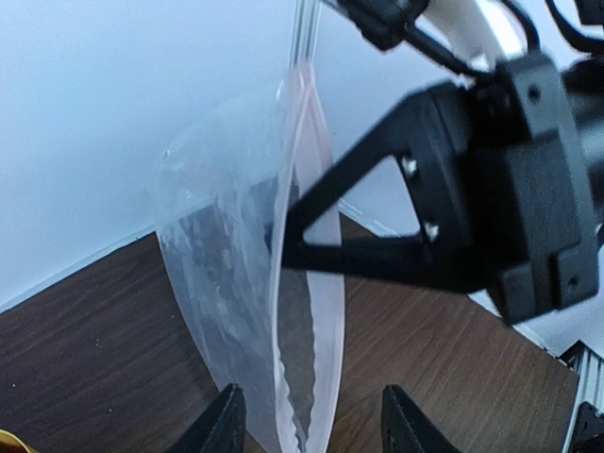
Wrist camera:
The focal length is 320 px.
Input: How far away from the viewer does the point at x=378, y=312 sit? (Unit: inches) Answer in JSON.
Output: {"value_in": 17.1}
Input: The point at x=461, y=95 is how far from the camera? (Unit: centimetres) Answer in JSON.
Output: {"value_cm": 7.9}
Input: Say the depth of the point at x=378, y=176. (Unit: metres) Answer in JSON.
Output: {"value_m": 0.575}
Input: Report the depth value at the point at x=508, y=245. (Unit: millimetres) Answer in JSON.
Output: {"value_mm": 73}
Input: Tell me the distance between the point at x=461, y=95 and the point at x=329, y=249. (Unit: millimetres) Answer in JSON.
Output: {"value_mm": 69}
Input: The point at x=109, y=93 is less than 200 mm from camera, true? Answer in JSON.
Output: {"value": false}
